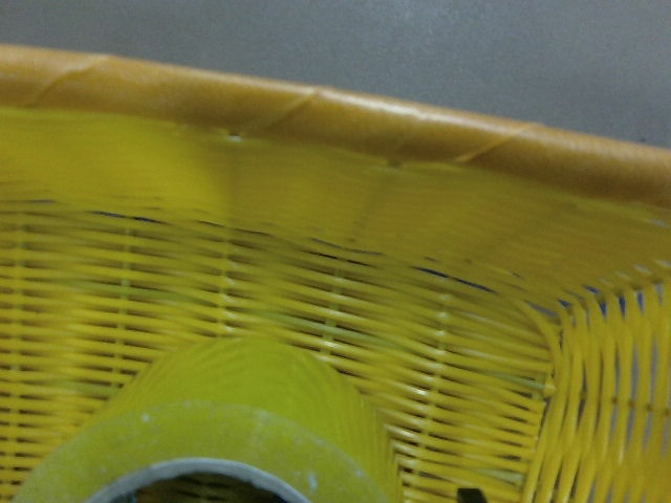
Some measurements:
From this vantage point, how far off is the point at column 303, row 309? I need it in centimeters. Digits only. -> 16.2
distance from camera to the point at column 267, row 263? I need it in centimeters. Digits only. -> 16.1
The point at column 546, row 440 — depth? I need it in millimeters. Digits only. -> 161
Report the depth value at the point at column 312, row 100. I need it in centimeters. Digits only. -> 9.6
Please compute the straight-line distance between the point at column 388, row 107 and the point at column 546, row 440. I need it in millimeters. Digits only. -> 127
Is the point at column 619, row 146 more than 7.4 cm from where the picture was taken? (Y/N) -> Y
